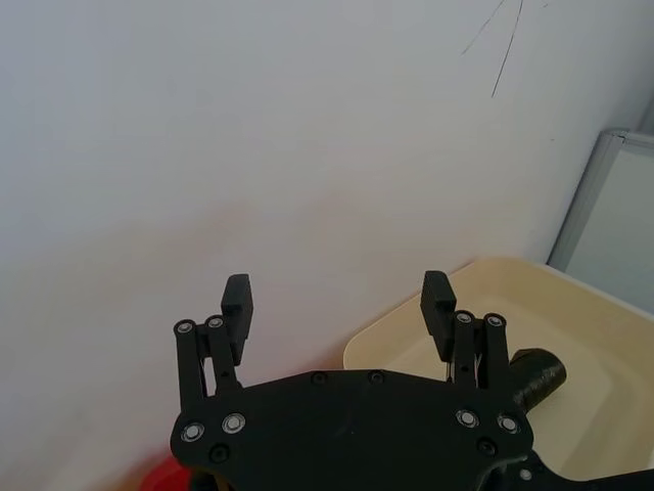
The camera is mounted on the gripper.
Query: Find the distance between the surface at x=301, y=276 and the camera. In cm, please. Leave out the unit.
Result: 34.4
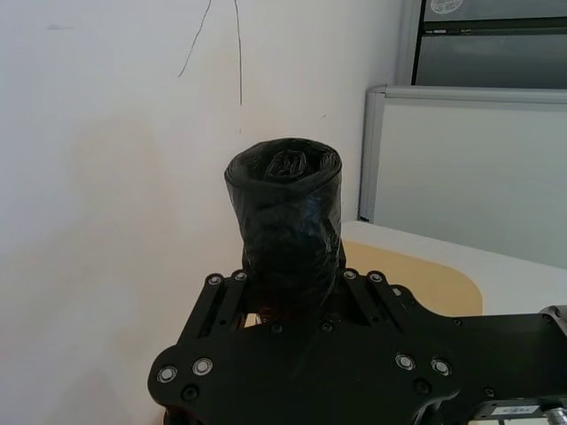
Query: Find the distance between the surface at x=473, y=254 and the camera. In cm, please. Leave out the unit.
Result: 59.9
